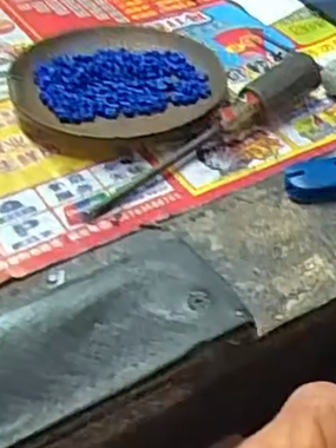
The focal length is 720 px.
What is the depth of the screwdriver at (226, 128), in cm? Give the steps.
Opposite edges: (91, 219), (314, 59)
Actual size across the view: about 14.4 cm
Size in pixels = sqrt((314 - 91)^2 + (219 - 59)^2) = 274 px
Distance = focal length * actual size / size in pixels = 720 * 14.4 / 274 = 37.8 cm
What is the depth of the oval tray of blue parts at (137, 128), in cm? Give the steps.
Opposite edges: (18, 123), (218, 56)
Actual size across the view: about 12.1 cm
Size in pixels = sqrt((218 - 18)^2 + (123 - 56)^2) = 211 px
Distance = focal length * actual size / size in pixels = 720 * 12.1 / 211 = 41.3 cm
